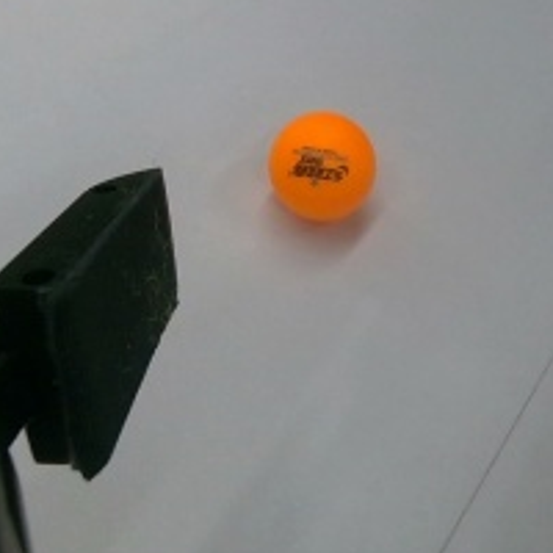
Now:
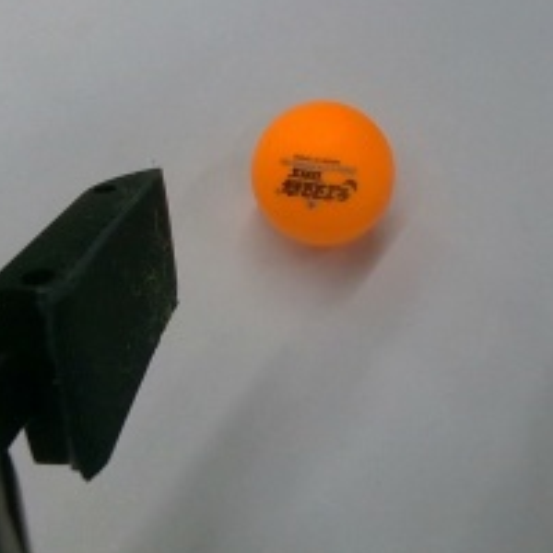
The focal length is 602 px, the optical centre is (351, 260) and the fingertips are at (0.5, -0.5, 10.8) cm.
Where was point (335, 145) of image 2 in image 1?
[333, 141]
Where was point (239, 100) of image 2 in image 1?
[255, 116]
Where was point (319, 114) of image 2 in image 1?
[320, 119]
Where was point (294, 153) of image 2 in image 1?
[302, 145]
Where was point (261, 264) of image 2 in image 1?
[272, 235]
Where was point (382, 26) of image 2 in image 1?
[369, 64]
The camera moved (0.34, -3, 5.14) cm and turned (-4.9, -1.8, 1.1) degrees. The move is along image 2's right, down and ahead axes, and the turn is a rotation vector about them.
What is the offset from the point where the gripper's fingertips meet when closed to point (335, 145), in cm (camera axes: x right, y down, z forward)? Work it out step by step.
Same point in image 1: (333, 141)
Lens distortion: small
With the camera's turn undone = (333, 141) rotated by (4.9, 1.8, -1.1) degrees = (349, 87)
Shift in y = 87 − 145 = -58 px
Pixels from centre = 87 − 260 = -173 px
Depth = (focal length × move down − pixels from centre × move ahead) ÷ shift = (602 × (-3) − (-173) × 5.14) ÷ (-58) = (-1806 − (-889.22)) ÷ (-58) = -916.78 ÷ (-58) = 15.8 cm
Right of the camera = (x − centre x) × depth ÷ focal length = (335 − 351) × 15.8 ÷ 602 = -0.4 cm
Down from the camera = (y − centre y) × depth ÷ focal length = (145 − 260) × 15.8 ÷ 602 = -3.0 cm
From the fingertips = (right, down, depth) − fingertips = (-0.4, -3.0, 15.8) − (0.5, -0.5, 10.8) = (-0.9, -2.5, 5.0) cm
Between the fingers? no
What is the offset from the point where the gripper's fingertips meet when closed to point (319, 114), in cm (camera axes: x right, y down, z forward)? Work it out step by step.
Same point in image 1: (320, 119)
Lens distortion: small
With the camera's turn undone = (320, 119) rotated by (4.9, 1.8, -1.1) degrees = (335, 64)
Shift in y = 64 − 114 = -50 px
Pixels from centre = 64 − 260 = -196 px
Depth = (focal length × move down − pixels from centre × move ahead) ÷ shift = (602 × (-3) − (-196) × 5.14) ÷ (-50) = (-1806 − (-1007.44)) ÷ (-50) = -798.56 ÷ (-50) = 16.0 cm
Right of the camera = (x − centre x) × depth ÷ focal length = (319 − 351) × 16.0 ÷ 602 = -0.9 cm
Down from the camera = (y − centre y) × depth ÷ focal length = (114 − 260) × 16.0 ÷ 602 = -3.9 cm
From the fingertips = (right, down, depth) − fingertips = (-0.9, -3.9, 16.0) − (0.5, -0.5, 10.8) = (-1.4, -3.4, 5.2) cm
Between the fingers? no
